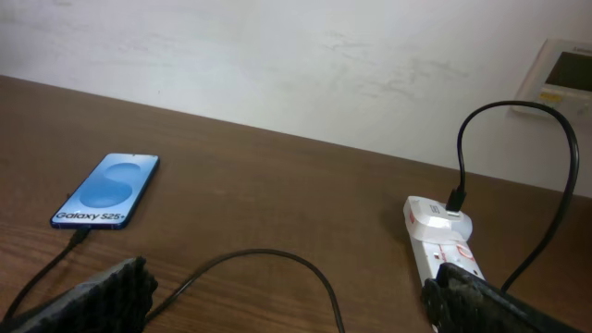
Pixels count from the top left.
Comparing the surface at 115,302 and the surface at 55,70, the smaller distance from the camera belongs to the surface at 115,302.
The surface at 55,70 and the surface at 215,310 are 67.3cm apart.
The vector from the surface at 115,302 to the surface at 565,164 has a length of 77.1cm.
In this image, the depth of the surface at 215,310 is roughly 26.3cm.
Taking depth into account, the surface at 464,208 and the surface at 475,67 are 25.1cm apart.
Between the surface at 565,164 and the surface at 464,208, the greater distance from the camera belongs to the surface at 565,164.
